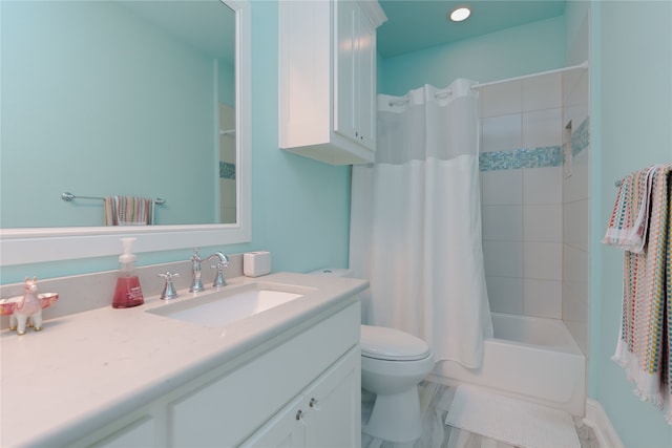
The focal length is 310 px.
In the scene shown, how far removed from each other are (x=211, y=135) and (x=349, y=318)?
87cm

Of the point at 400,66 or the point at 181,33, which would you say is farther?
the point at 400,66

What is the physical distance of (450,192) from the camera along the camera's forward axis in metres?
1.95

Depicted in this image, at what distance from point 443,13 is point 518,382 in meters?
2.42

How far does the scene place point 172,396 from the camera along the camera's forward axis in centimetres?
51

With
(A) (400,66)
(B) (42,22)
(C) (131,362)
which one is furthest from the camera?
(A) (400,66)

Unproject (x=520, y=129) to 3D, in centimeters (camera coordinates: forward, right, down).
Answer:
(238, 140, -72)

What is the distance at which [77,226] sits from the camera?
2.72 feet

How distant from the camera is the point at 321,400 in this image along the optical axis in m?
0.91

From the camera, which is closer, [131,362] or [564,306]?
[131,362]

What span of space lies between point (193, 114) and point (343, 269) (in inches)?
49.7

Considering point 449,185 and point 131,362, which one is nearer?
point 131,362

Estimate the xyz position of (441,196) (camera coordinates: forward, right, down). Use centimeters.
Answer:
(199, 67, -17)

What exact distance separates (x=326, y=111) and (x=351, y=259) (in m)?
1.12

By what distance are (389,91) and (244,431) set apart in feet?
9.16

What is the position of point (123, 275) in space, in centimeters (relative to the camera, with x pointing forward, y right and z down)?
(88, -59, 14)

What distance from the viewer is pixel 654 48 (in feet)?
3.59

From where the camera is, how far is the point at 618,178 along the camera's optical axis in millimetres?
1346

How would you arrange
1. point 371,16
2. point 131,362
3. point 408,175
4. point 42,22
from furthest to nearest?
1. point 408,175
2. point 371,16
3. point 42,22
4. point 131,362

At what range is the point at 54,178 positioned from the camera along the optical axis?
2.62ft

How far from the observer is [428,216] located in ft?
6.50

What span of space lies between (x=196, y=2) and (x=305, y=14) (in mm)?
485

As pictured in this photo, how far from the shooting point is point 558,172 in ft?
7.44
